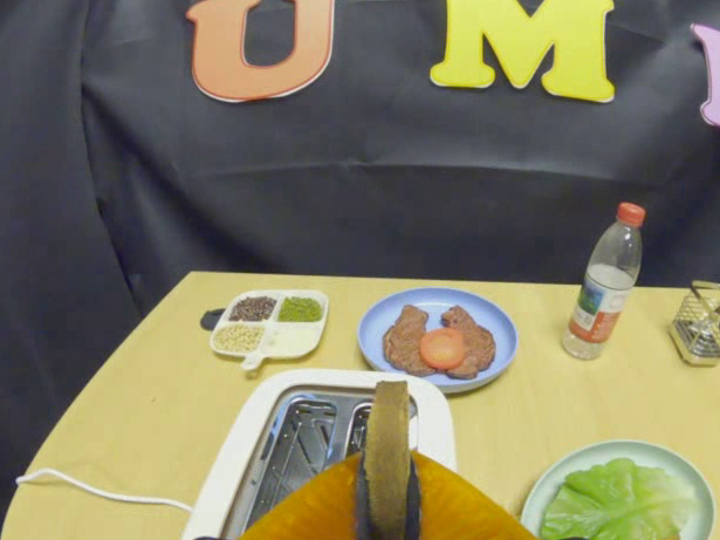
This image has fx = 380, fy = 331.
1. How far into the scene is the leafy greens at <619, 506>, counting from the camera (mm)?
196mm.
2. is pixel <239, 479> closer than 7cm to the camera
Nope.
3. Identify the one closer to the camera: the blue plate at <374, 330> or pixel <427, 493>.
Pixel <427, 493>.
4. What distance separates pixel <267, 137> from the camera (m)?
0.675m.
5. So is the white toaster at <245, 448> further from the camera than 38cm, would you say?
Nope.
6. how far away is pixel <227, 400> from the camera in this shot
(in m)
0.399m.
